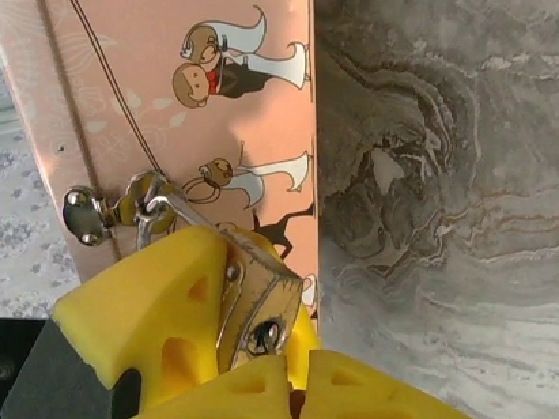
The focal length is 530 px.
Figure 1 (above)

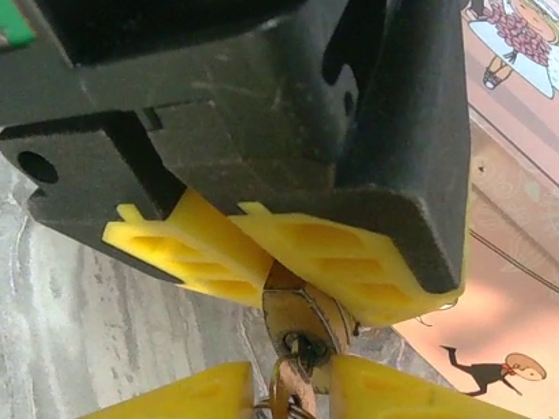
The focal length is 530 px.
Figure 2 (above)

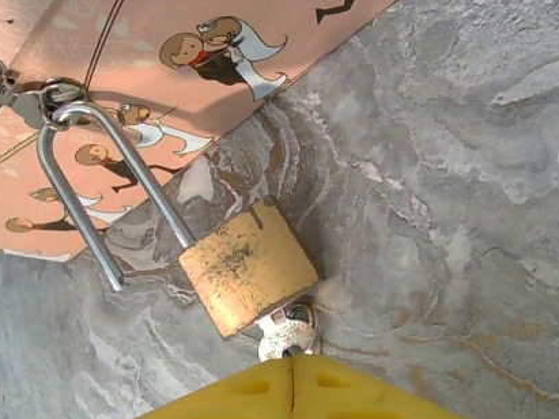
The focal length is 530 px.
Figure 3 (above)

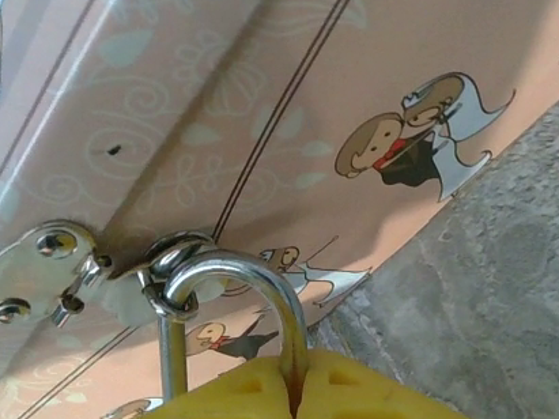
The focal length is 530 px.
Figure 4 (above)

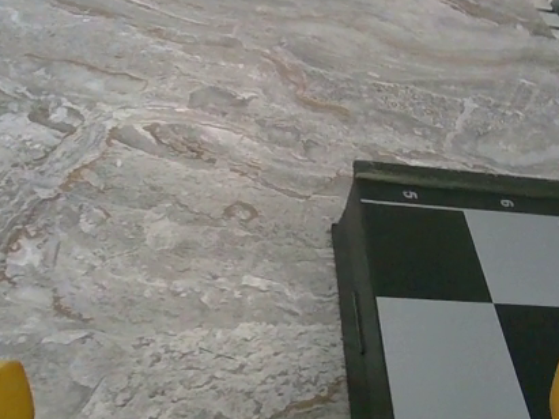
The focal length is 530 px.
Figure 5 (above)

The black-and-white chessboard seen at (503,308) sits 173 mm from the camera.
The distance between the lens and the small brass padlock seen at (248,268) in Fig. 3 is 131 mm.
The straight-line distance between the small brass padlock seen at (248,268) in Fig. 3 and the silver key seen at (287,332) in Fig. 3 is 19 mm.
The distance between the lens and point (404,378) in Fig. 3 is 116 mm.
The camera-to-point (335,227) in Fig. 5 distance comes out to 229 mm.
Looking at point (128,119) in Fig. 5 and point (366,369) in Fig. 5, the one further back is point (128,119) in Fig. 5.
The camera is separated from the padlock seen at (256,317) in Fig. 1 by 112 mm.
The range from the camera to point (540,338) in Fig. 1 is 159 mm.
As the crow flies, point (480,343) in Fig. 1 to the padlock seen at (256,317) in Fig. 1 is 110 mm.
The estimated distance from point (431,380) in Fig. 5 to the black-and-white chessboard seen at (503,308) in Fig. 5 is 39 mm.
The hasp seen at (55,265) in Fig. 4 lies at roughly 74 mm from the camera.
